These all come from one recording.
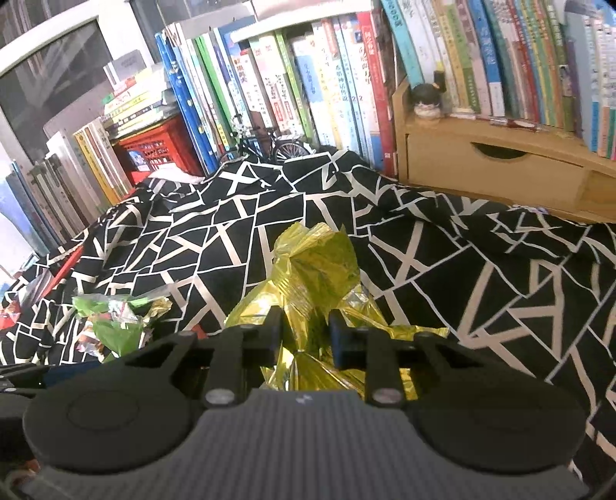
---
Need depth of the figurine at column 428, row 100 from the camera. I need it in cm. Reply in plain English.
The figurine at column 428, row 100 appears at a camera distance of 29.0 centimetres.
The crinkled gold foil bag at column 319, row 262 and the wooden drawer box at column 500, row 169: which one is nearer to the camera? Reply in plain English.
Weighing the crinkled gold foil bag at column 319, row 262 against the wooden drawer box at column 500, row 169 for camera distance, the nearer is the crinkled gold foil bag.
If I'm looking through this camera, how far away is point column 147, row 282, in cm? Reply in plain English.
The distance between the lens and point column 147, row 282 is 36.0 centimetres.
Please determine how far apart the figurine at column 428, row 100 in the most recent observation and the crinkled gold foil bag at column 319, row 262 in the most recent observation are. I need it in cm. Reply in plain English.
The Euclidean distance from the figurine at column 428, row 100 in the most recent observation to the crinkled gold foil bag at column 319, row 262 in the most recent observation measures 26.1 centimetres.
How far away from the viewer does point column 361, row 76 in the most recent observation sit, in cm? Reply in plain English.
Seen from the camera, point column 361, row 76 in the most recent observation lies at a depth of 32.1 centimetres.
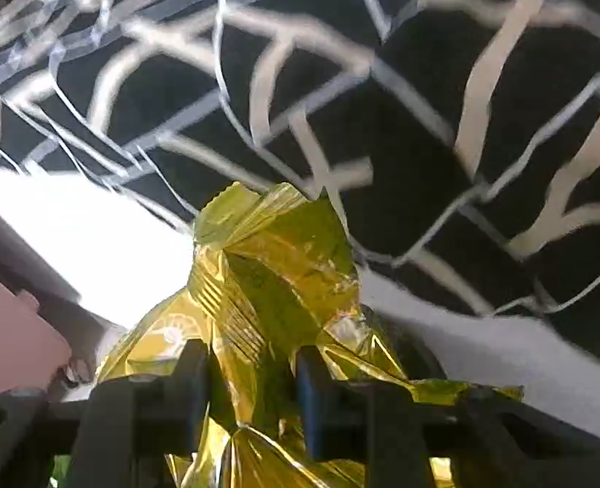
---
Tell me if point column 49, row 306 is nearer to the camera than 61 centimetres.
No
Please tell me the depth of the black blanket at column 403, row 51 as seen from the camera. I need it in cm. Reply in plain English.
The picture puts the black blanket at column 403, row 51 at a depth of 19.0 centimetres.
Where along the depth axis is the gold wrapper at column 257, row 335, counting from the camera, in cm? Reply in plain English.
The camera sees the gold wrapper at column 257, row 335 at a depth of 14.8 centimetres.
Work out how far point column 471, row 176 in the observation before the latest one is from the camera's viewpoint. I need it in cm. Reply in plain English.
From the lens, point column 471, row 176 in the observation before the latest one is about 30.2 centimetres away.
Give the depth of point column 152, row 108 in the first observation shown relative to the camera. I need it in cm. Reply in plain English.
Judging by eye, point column 152, row 108 in the first observation shown is 42.2 centimetres from the camera.
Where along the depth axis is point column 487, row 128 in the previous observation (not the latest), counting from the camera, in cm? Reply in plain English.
In camera coordinates, point column 487, row 128 in the previous observation (not the latest) has a depth of 27.7 centimetres.
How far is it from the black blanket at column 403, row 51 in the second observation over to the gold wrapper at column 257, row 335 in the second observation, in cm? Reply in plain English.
The straight-line distance between the black blanket at column 403, row 51 in the second observation and the gold wrapper at column 257, row 335 in the second observation is 11.6 centimetres.
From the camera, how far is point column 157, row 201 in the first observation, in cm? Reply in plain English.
The z-distance from the camera to point column 157, row 201 in the first observation is 48.1 centimetres.
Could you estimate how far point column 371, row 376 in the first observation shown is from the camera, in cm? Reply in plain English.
Point column 371, row 376 in the first observation shown has a depth from the camera of 6.5 centimetres.
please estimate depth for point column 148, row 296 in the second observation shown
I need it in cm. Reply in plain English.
The distance from the camera to point column 148, row 296 in the second observation shown is 68.5 centimetres.
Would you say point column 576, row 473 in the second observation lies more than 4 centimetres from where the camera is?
Yes
